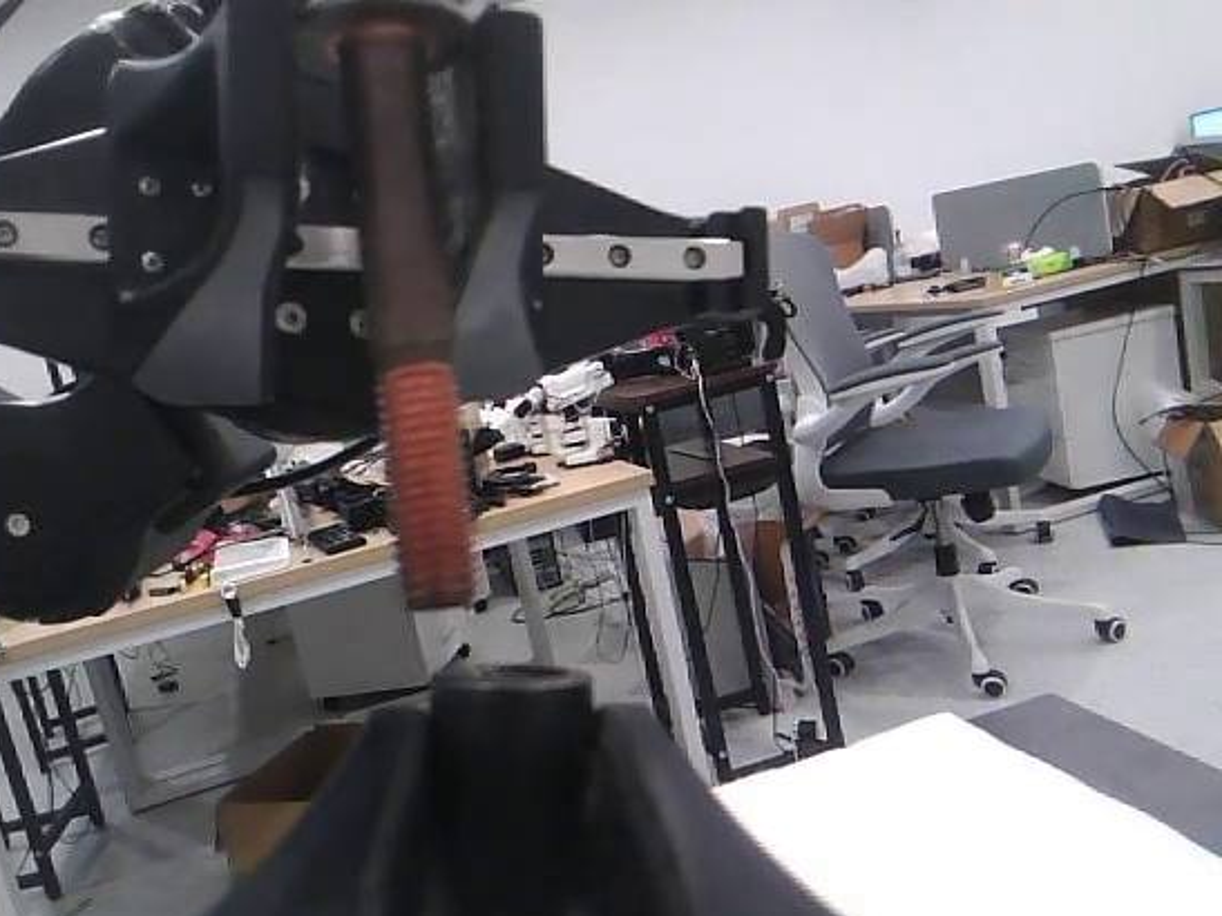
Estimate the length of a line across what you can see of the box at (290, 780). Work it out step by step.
Real size: about 37.6 cm
Edges: (221, 850), (347, 724)
Apparent size = sqrt((347 - 221)^2 + (850 - 724)^2) = 178 px
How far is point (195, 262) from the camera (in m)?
0.165
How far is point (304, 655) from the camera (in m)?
3.168
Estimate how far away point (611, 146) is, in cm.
417.5
